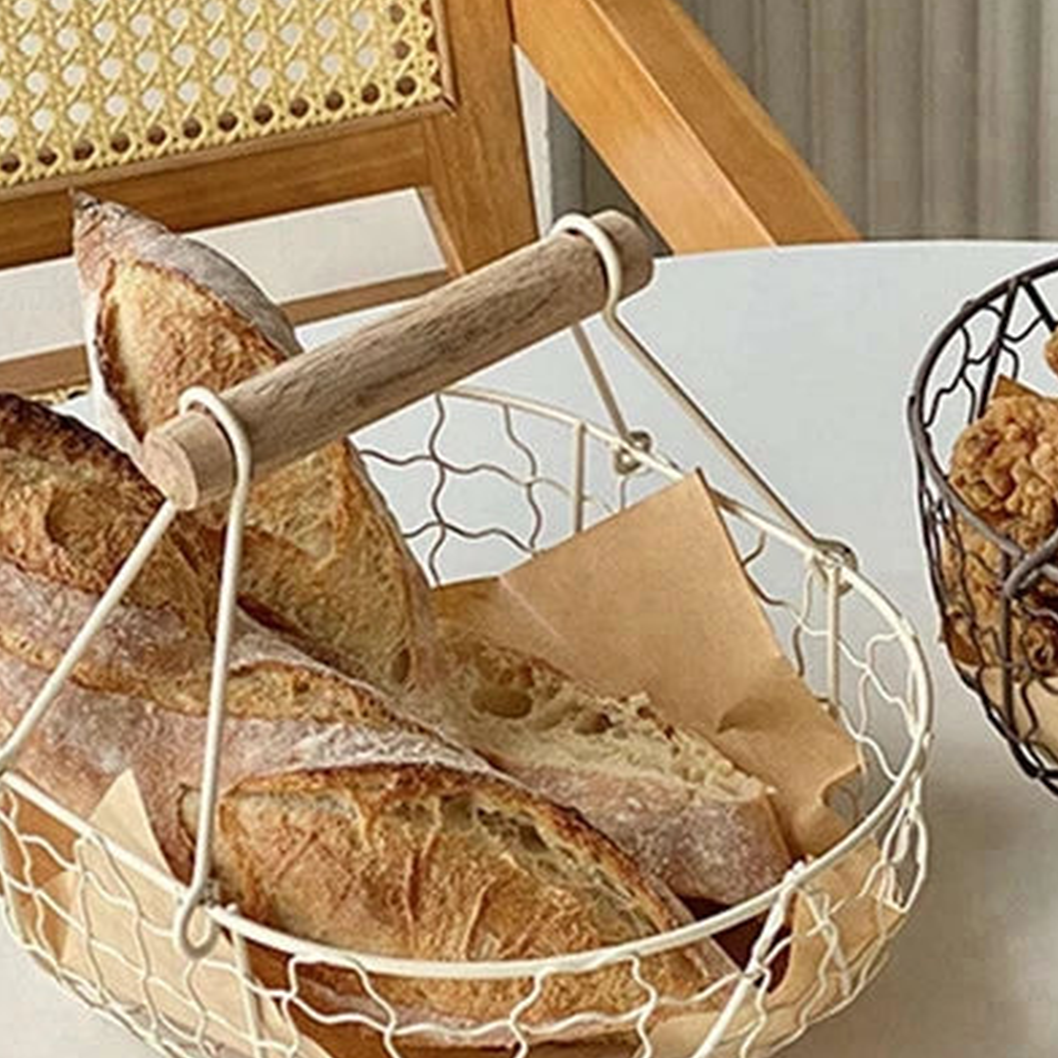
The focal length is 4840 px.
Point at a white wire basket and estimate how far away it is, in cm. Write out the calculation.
Position in the image: (527, 1037)
Endpoints: (130, 1029), (916, 649)
Apparent size = √((916 - 130)² + (1029 - 649)²) = 873 px
Actual size ≈ 20.5 cm
Depth = focal length · actual size / apparent size = 4840 · 20.5 / 873 = 113.7 cm
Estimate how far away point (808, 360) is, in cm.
148.0
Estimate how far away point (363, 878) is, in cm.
110.9
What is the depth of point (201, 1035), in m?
1.130
